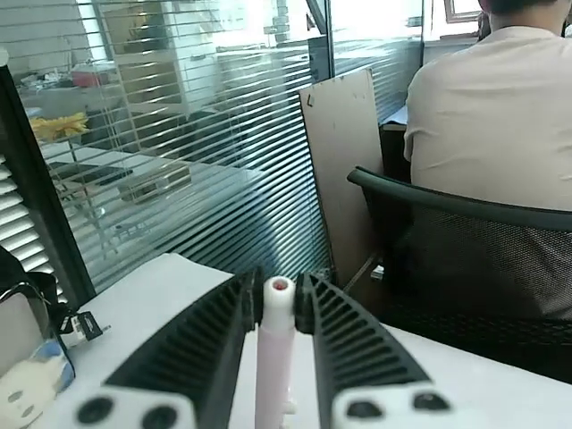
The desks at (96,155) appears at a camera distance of 0.763 metres.
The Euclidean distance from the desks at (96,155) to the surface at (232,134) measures 0.372 metres.
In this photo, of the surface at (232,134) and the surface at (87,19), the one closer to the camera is the surface at (87,19).
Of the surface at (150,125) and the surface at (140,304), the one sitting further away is the surface at (150,125).
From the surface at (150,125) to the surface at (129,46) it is 0.154 metres.
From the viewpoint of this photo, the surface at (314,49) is 1.310 metres away.
